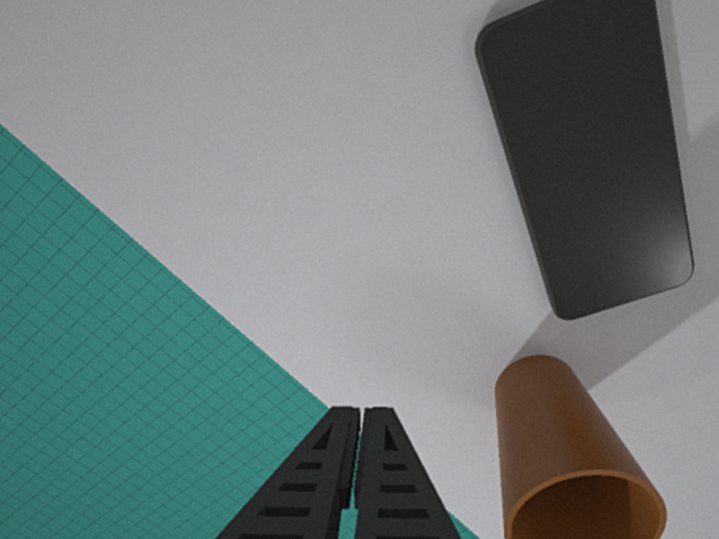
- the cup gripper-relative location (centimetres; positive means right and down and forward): (7.8, 8.7, 8.8)
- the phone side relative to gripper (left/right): right
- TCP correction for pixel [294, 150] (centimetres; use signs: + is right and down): (-4.7, -3.0)
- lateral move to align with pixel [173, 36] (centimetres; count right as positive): -9.6
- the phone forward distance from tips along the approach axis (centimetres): 15.8
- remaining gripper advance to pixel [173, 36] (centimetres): 16.3
